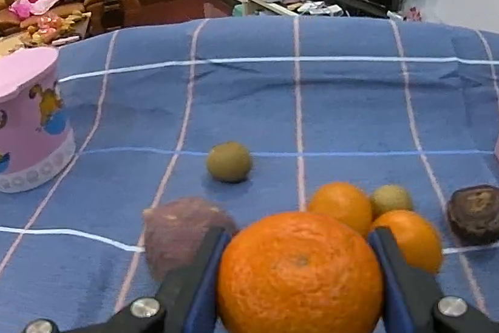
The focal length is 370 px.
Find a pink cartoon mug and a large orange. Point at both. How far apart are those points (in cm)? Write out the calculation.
Pink cartoon mug: at (7, 107), depth ≈ 19.1 cm
Large orange: at (345, 203), depth ≈ 18.7 cm
Gap across the image ≈ 22.4 cm
Depth gap = 19.1 - 18.7 = 0.4 cm
Distance = sqrt(gap across the image^2 + depth gap^2) = sqrt(22.4^2 + 0.4^2) = 22.4 cm
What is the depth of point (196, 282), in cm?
8.6
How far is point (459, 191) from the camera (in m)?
0.21
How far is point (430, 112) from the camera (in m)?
0.29
